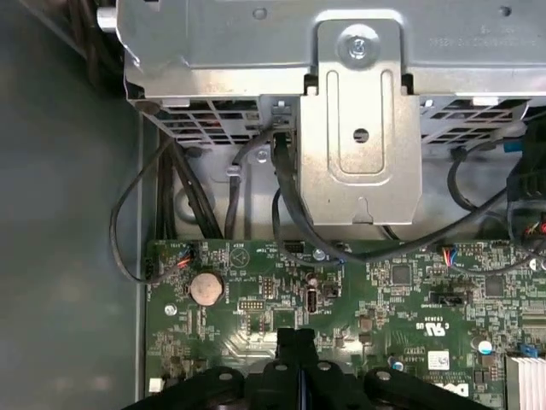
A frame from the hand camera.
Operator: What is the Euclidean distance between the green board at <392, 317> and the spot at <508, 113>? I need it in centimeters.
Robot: 13.0
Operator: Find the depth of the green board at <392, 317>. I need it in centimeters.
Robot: 21.1
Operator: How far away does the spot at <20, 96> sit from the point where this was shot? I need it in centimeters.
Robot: 11.2
